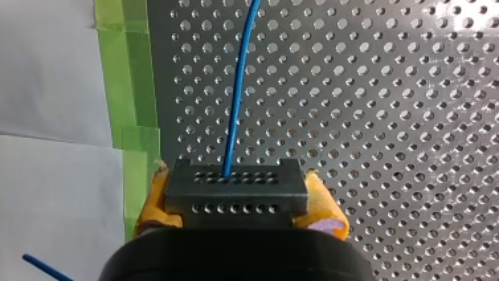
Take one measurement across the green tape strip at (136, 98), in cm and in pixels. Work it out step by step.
Real span ≈ 4.8 cm
Endpoints: (108, 102), (154, 97)
Apparent span = √((154 − 108)² + (102 − 97)²) = 46 px
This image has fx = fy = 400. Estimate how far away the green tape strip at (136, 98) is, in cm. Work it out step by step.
Depth = focal length × real span / apparent span = 400 × 4.8 / 46 = 41.7 cm
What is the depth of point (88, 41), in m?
0.384
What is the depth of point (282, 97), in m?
0.373
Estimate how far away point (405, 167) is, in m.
0.378
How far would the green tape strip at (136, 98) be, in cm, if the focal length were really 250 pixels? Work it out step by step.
Depth = focal length × real span / apparent span = 250 × 4.8 / 46 = 26.1 cm
